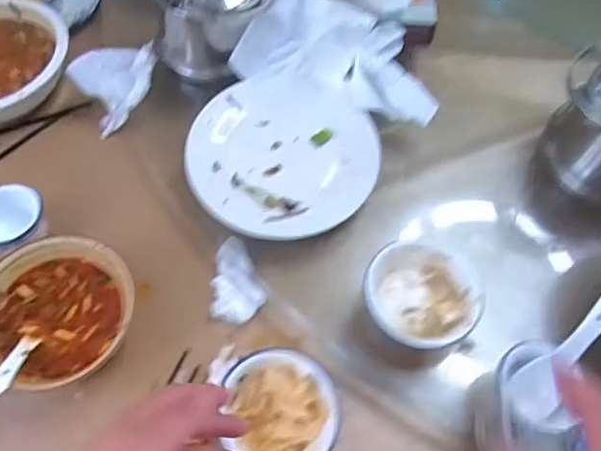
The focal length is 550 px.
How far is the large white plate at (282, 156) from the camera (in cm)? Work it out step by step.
Edges: (184, 156), (381, 156)
Physical size ≈ 23.6 cm
Size in the image = 381 − 184 = 197 px
Depth = focal length × physical size / size in the image = 550 × 23.6 / 197 = 65.9 cm
